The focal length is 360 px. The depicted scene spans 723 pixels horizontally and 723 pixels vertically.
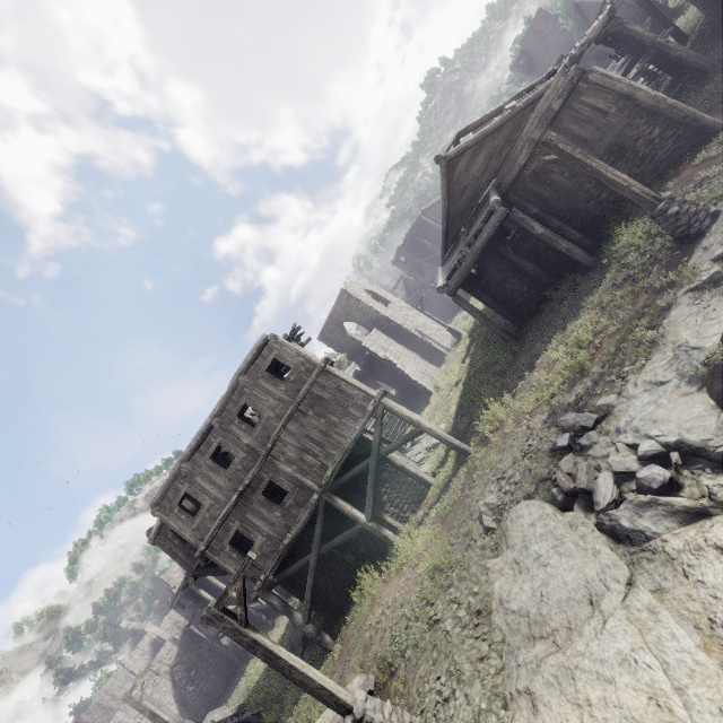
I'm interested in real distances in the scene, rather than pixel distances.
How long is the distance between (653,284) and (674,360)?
2938 millimetres

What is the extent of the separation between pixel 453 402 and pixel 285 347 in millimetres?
11727

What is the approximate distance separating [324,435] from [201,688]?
127 ft

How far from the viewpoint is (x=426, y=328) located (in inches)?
1385

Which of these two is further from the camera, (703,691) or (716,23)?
(716,23)

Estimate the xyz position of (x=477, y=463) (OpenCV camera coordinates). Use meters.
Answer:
(4.30, 3.80, 13.42)

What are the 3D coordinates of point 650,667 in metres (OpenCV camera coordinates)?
(3.62, 3.83, 4.53)

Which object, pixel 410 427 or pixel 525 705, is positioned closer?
pixel 525 705

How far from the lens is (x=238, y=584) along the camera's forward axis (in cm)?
756

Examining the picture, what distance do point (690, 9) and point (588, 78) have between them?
68.9 feet

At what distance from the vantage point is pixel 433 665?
796 cm

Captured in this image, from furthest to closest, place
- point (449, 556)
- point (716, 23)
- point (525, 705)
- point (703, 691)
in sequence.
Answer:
point (716, 23) → point (449, 556) → point (525, 705) → point (703, 691)

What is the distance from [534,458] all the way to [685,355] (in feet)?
14.4

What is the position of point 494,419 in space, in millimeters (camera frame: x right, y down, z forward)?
(5350, 2345, 14570)

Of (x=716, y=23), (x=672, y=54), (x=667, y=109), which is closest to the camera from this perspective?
(x=667, y=109)

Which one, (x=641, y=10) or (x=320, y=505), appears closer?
(x=320, y=505)

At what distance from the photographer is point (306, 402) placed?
15.7 m

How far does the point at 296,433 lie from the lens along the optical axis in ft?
51.1

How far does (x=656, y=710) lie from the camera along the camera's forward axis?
4125mm

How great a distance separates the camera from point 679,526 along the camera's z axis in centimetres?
611

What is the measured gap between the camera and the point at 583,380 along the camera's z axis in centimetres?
1042

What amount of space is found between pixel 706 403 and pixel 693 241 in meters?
5.32

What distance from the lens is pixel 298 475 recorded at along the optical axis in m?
15.3
